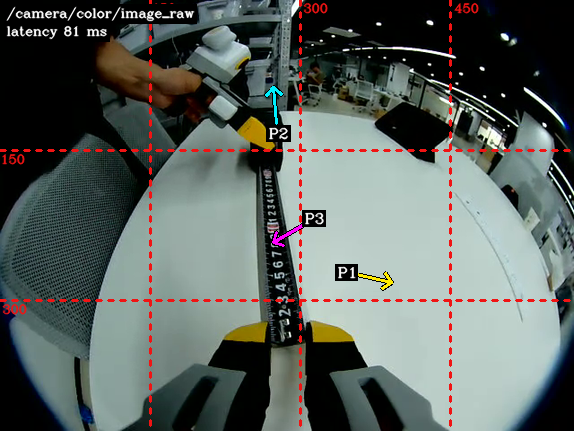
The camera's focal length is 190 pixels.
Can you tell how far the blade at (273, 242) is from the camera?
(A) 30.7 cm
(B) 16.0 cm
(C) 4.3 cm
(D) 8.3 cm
B
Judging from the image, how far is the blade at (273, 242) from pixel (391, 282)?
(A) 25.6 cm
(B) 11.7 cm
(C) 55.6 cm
B
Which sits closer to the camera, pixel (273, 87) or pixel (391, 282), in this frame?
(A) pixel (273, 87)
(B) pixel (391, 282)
B
